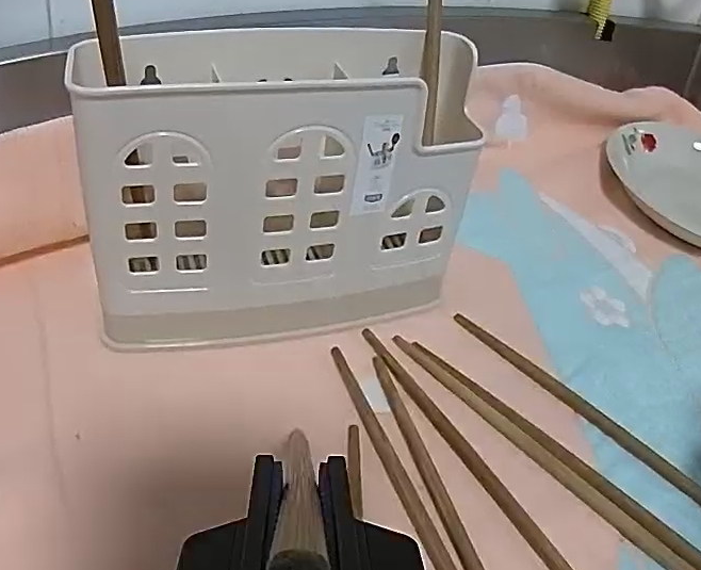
Tell which is farther away: the cream utensil caddy at (273,218) or the small white plate at (700,185).
Answer: the small white plate
Please tell me whether the spot at (426,328) or the spot at (101,176) is farther from the camera.
Answer: the spot at (426,328)
Distance from camera: which is greater, the spot at (43,171) or the spot at (189,226)?
Answer: the spot at (43,171)
What's the range from the camera to the spot at (10,234), in cm?
Answer: 34.2 centimetres
Give me the depth of the spot at (406,256). In cm, please.
Answer: 34.2 centimetres
